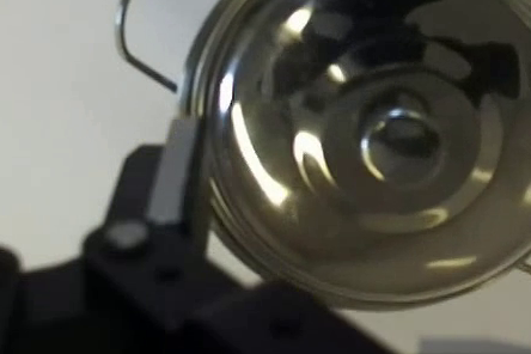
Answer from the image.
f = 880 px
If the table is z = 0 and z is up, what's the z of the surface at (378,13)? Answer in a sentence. The surface at (378,13) is 7.6 cm above the table.
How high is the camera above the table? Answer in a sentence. The lens's height over the table is 26.0 cm.
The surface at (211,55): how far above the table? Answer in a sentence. The surface at (211,55) is 7.3 cm above the table.
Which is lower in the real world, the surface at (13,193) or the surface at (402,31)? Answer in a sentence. Of the surface at (13,193) and the surface at (402,31), the surface at (13,193) is lower.
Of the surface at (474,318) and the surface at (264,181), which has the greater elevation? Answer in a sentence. Of the surface at (474,318) and the surface at (264,181), the surface at (264,181) is higher.
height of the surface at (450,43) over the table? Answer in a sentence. Relative to the table, the height of the surface at (450,43) is 7.7 cm.
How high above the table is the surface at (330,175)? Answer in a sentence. The surface at (330,175) is 7.9 cm above the table.
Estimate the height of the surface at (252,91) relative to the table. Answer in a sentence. The surface at (252,91) is 7.7 cm above the table.
